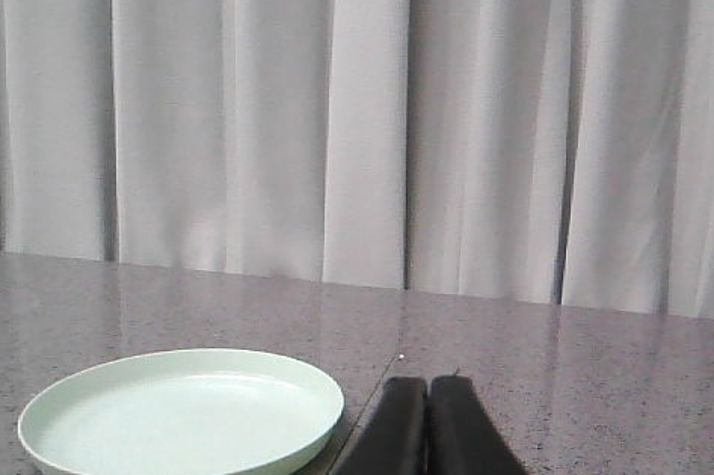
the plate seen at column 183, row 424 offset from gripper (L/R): Left 0.151 meters
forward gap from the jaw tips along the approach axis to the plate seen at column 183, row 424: 0.296 meters
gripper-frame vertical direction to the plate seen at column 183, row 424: Down
